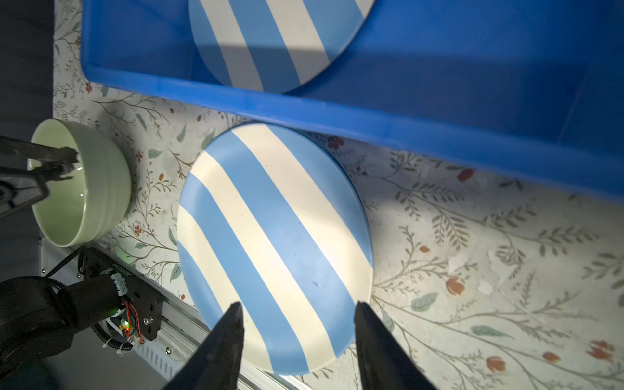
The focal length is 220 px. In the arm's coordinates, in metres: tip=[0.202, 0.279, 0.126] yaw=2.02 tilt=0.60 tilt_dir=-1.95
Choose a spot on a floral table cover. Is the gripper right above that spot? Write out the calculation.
Floral table cover: pixel (497, 298)
Where the gripper would land: (341, 258)
Error right in the picture ≈ 0.104 m
Error up in the picture ≈ -0.026 m
Picture right, in the arm's axes = (cos(yaw), sin(yaw)) = (cos(2.02), sin(2.02)) = (-0.434, 0.901)
Picture up, in the arm's axes = (-sin(yaw), cos(yaw)) = (-0.901, -0.434)
Move = error right × picture right + error up × picture up = 0.104 × (-0.434, 0.901) + (-0.026) × (-0.901, -0.434) = (-0.022, 0.105) m
Target = tip + move = (0.202, 0.279) + (-0.022, 0.105) = (0.180, 0.384) m
Length of the move = √((-0.022)² + 0.105²) = 0.107 m
Lined up (within 0.02 m)? 0.107 ≥ 0.02, so no
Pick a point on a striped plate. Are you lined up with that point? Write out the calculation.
Striped plate: pixel (274, 236)
Where the gripper would land: (341, 258)
Error right in the picture ≈ -0.061 m
Error up in the picture ≈ 0.010 m
Picture right, in the arm's axes = (cos(yaw), sin(yaw)) = (cos(2.02), sin(2.02)) = (-0.434, 0.901)
Picture up, in the arm's axes = (-sin(yaw), cos(yaw)) = (-0.901, -0.434)
Move = error right × picture right + error up × picture up = -0.061 × (-0.434, 0.901) + 0.010 × (-0.901, -0.434) = (0.017, -0.059) m
Target = tip + move = (0.202, 0.279) + (0.017, -0.059) = (0.219, 0.220) m
Length of the move = √(0.017² + (-0.059)²) = 0.061 m
Lined up (within 0.02 m)? 0.061 ≥ 0.02, so no
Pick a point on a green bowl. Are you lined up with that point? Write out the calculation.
Green bowl: pixel (105, 184)
Where the gripper would land: (341, 258)
Error right in the picture ≈ -0.289 m
Error up in the picture ≈ 0.053 m
Picture right, in the arm's axes = (cos(yaw), sin(yaw)) = (cos(2.02), sin(2.02)) = (-0.434, 0.901)
Picture up, in the arm's axes = (-sin(yaw), cos(yaw)) = (-0.901, -0.434)
Move = error right × picture right + error up × picture up = -0.289 × (-0.434, 0.901) + 0.053 × (-0.901, -0.434) = (0.078, -0.283) m
Target = tip + move = (0.202, 0.279) + (0.078, -0.283) = (0.280, -0.004) m
Length of the move = √(0.078² + (-0.283)²) = 0.294 m
Lined up (within 0.02 m)? 0.294 ≥ 0.02, so no
